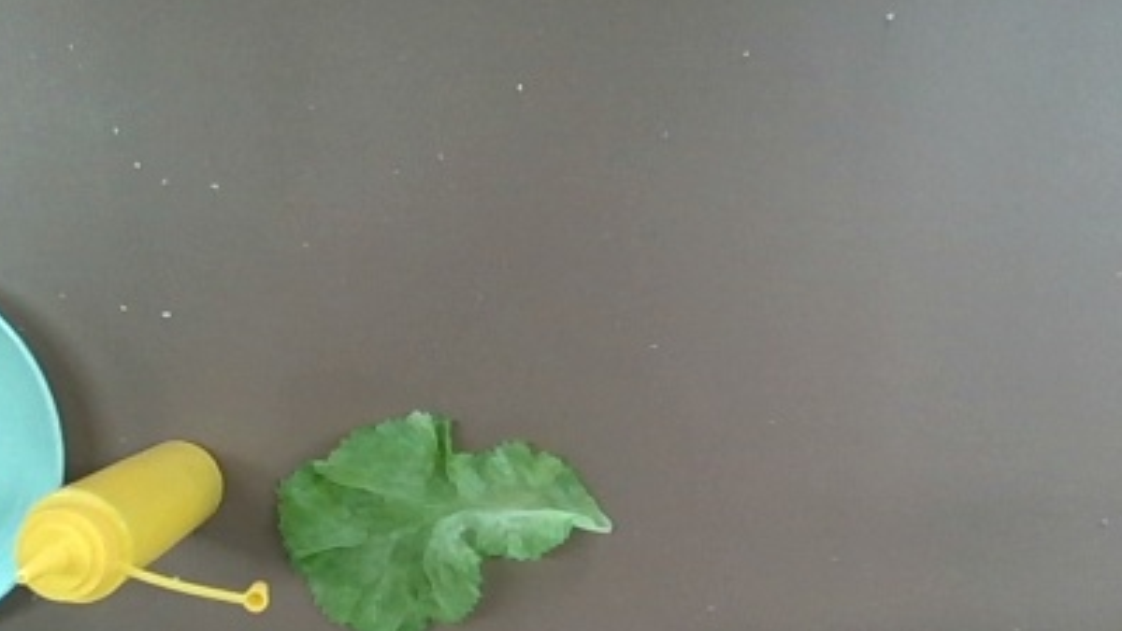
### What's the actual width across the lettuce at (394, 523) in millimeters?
139 millimeters

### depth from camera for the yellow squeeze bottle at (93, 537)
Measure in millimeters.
428 millimeters

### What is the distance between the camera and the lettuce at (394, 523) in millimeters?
564 millimeters

